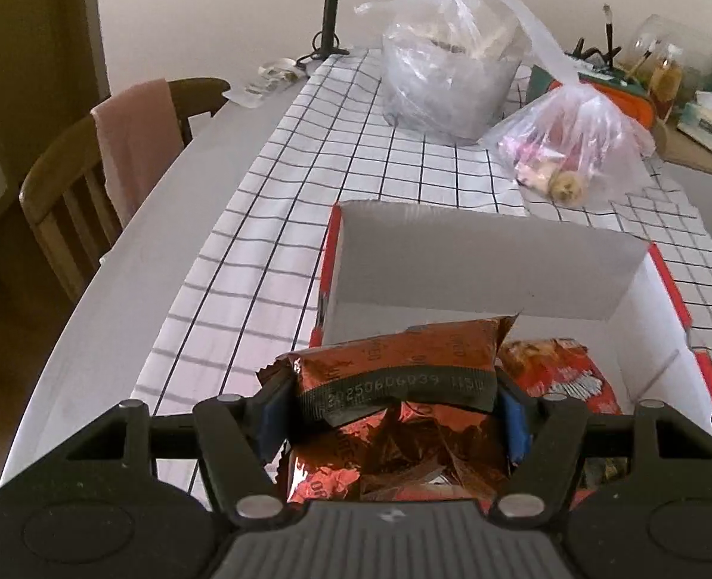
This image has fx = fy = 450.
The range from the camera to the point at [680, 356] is 10.5 in.
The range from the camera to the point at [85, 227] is 25.4 in.
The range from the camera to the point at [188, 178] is 20.7 in.
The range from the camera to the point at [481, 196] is 20.9 in.
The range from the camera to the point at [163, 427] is 3.4 in.
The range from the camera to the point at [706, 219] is 28.3 in.
